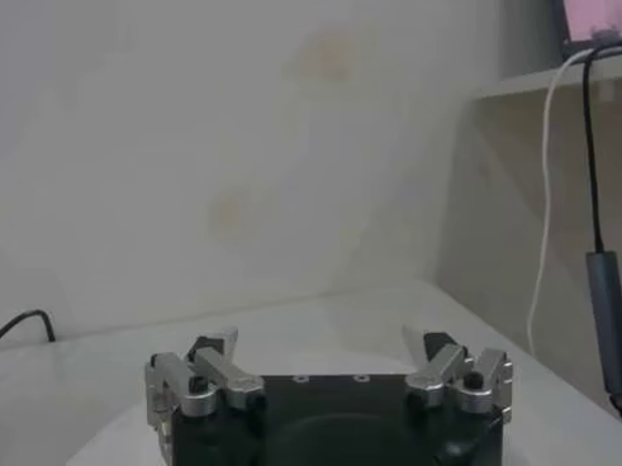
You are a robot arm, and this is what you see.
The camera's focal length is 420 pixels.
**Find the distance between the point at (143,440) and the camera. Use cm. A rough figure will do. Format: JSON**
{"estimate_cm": 32}

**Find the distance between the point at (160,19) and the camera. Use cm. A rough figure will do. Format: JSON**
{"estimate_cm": 50}

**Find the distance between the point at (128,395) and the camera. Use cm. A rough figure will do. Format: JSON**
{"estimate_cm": 41}

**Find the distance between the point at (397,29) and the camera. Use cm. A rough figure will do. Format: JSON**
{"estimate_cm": 56}

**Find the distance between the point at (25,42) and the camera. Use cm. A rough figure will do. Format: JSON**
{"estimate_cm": 48}

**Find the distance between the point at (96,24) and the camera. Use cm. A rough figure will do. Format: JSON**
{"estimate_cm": 49}

